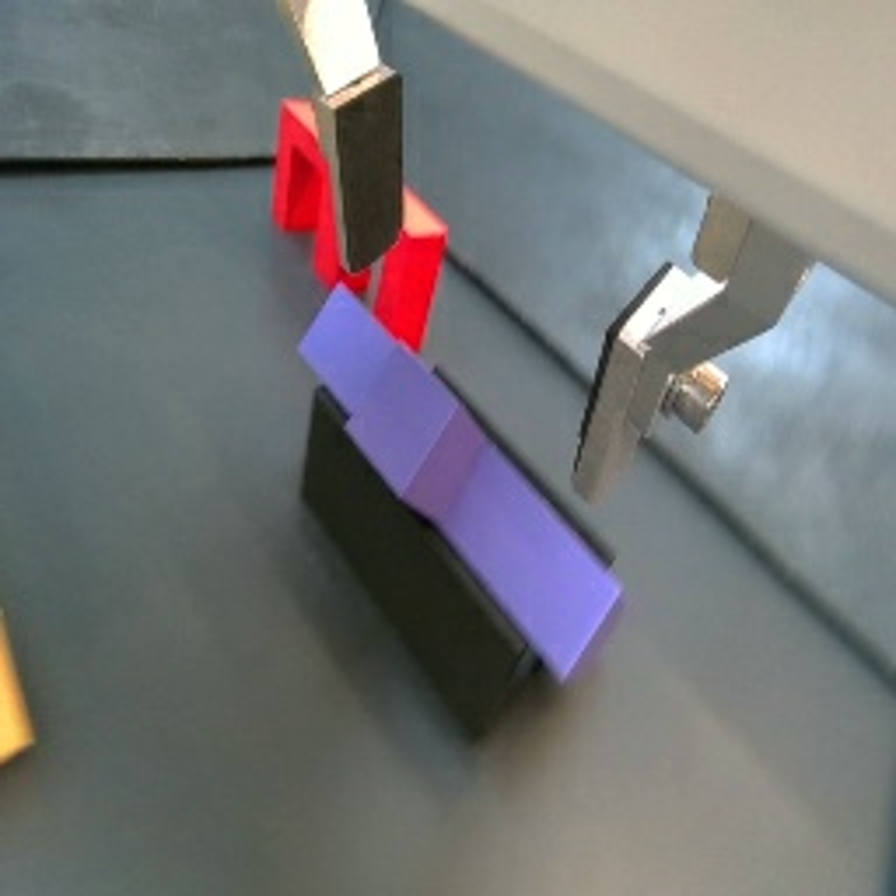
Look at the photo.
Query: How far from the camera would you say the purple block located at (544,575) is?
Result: About 19.0 cm from the camera.
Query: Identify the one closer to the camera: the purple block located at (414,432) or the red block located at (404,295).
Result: The purple block is closer.
